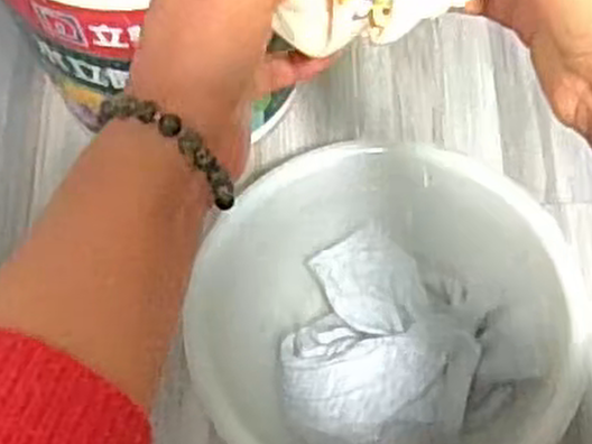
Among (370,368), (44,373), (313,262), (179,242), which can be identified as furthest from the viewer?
(313,262)

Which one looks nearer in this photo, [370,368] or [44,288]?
[44,288]

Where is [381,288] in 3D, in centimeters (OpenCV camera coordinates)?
(8.2, 6.4, 82.8)

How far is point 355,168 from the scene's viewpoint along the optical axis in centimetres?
84.8

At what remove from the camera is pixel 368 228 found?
2.814 feet

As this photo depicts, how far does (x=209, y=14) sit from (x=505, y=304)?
55.4 centimetres

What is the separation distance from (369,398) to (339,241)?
169 mm

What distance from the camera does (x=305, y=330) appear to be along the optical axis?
809 millimetres

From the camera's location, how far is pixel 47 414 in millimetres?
266

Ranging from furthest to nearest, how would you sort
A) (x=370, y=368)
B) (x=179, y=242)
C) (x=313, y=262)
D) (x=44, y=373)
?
(x=313, y=262)
(x=370, y=368)
(x=179, y=242)
(x=44, y=373)

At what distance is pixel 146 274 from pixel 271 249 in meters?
0.50

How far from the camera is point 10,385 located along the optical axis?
266 mm

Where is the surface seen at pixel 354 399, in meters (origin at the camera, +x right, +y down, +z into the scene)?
(0.051, 0.155, 0.751)

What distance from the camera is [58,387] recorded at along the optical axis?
0.27 m

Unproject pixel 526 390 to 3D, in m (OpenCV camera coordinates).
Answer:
(0.206, 0.150, 0.766)

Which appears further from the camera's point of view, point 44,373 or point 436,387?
point 436,387

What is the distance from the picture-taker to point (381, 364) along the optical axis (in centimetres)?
76.1

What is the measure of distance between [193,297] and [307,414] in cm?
14.2

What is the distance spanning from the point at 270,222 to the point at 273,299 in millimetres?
73

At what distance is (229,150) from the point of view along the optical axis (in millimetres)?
348

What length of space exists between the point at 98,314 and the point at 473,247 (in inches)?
23.13

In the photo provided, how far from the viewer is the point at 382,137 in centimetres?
95.6
